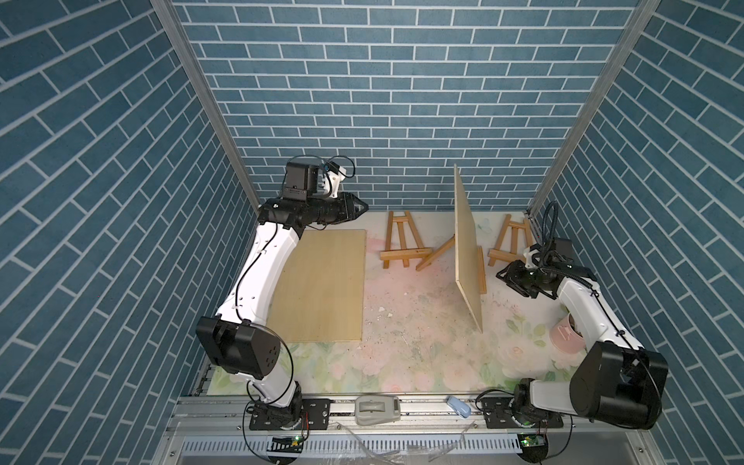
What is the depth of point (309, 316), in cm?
91.5
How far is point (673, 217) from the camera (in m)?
0.660
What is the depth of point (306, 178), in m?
0.582
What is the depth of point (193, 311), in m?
0.837
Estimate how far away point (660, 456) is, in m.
0.703
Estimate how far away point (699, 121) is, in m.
0.606
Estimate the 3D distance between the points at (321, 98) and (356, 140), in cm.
17.7
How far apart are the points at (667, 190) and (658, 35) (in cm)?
38.8
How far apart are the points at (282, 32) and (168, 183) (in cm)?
49.9
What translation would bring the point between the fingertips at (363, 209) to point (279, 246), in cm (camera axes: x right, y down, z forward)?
-12.6, 8.9, -25.7
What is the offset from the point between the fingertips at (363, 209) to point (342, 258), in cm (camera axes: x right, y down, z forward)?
-10.4, 15.3, 30.5
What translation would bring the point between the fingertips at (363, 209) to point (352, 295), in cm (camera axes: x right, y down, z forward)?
-5.5, 27.4, 22.2
